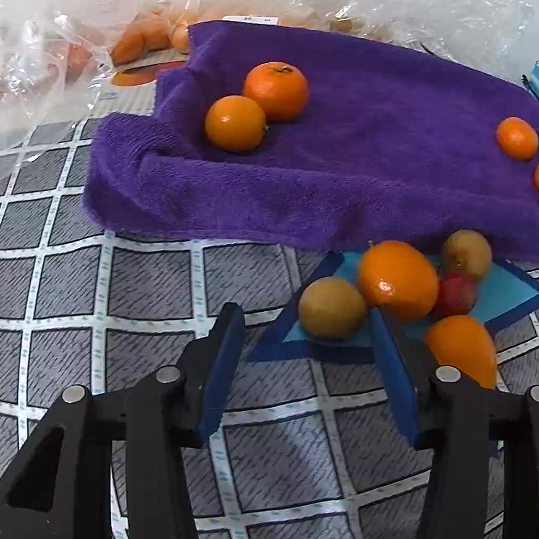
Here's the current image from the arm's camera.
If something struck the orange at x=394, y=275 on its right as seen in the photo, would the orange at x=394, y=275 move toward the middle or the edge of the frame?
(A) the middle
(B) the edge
A
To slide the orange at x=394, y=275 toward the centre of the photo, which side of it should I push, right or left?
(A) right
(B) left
A
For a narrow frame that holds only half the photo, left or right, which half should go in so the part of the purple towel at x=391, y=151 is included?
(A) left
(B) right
B
